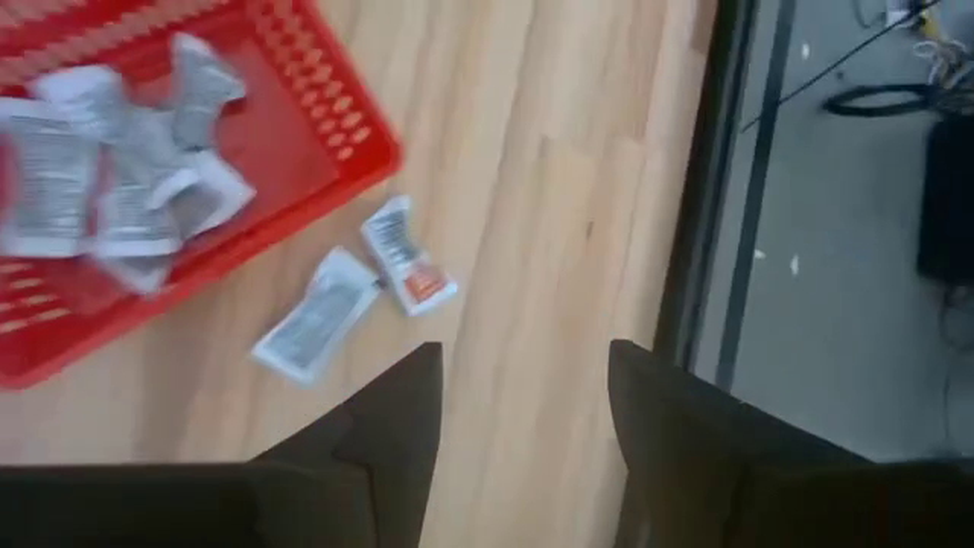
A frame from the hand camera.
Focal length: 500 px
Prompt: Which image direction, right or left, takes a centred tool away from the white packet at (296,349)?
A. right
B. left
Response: A

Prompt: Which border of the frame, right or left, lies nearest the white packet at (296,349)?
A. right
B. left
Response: B

